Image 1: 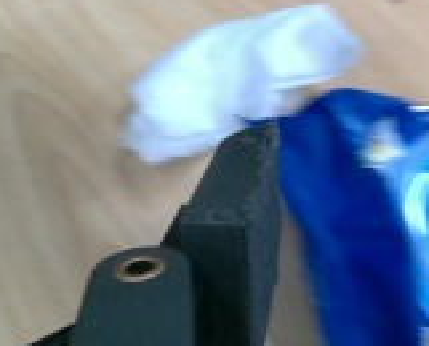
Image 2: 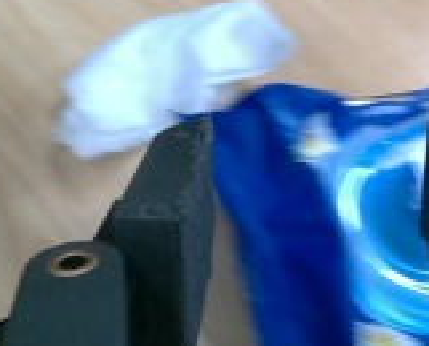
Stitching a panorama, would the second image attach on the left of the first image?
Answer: no
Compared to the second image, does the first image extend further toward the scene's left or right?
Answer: left
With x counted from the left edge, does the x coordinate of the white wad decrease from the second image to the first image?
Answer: no
